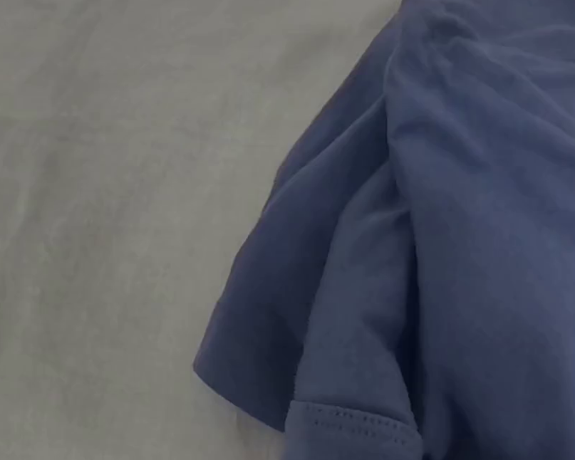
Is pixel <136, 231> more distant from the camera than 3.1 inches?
yes
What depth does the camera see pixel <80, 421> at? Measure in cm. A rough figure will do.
I'd estimate 12 centimeters.
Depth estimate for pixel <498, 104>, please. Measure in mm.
Around 134 millimeters.
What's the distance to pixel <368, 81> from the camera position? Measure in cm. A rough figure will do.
16 centimeters, roughly.
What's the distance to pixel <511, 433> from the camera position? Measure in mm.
89 millimeters from the camera.
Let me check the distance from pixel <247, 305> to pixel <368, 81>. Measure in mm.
104 millimeters
